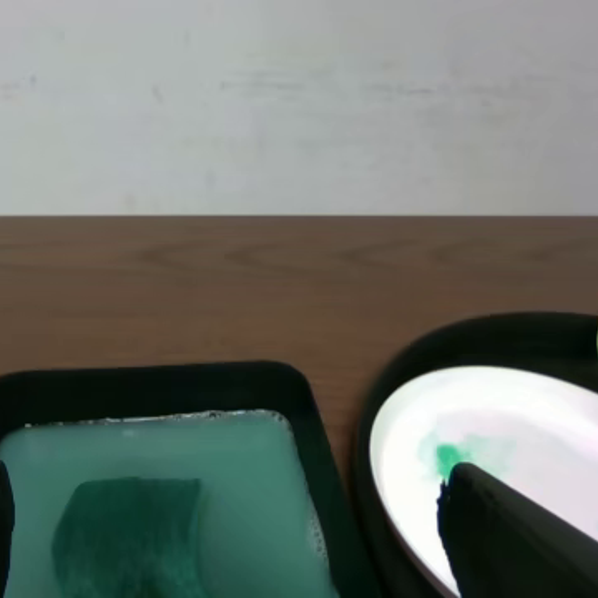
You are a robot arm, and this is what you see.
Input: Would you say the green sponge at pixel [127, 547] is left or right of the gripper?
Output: left
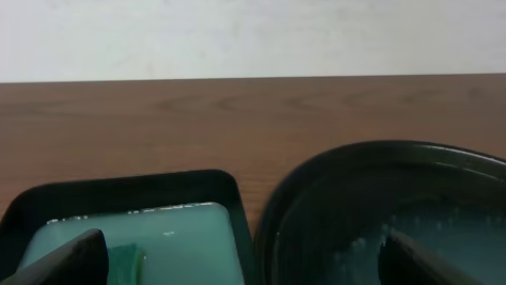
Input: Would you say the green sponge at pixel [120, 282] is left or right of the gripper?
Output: left
